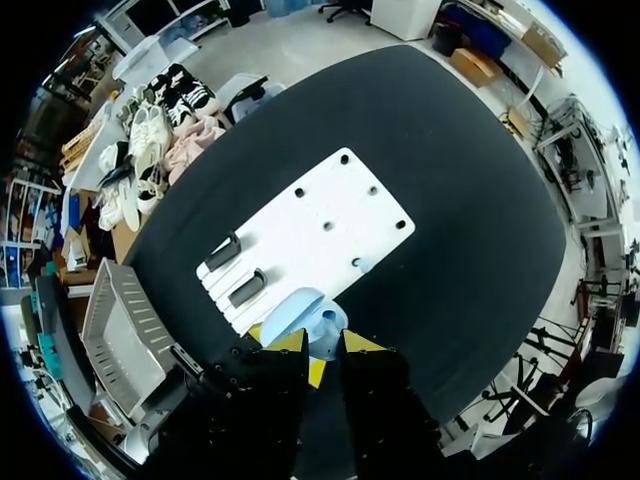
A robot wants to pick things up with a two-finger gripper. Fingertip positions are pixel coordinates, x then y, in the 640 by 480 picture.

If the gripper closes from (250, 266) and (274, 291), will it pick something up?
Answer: Yes

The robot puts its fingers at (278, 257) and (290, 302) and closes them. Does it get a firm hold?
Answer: No

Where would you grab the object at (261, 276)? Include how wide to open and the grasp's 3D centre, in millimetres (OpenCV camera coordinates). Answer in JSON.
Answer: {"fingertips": [[243, 275], [262, 300]], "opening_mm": 43, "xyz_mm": [-98, 50, 274]}

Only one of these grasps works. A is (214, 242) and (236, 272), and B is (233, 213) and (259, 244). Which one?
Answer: A

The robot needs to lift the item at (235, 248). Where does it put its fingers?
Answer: [[221, 242], [237, 265]]

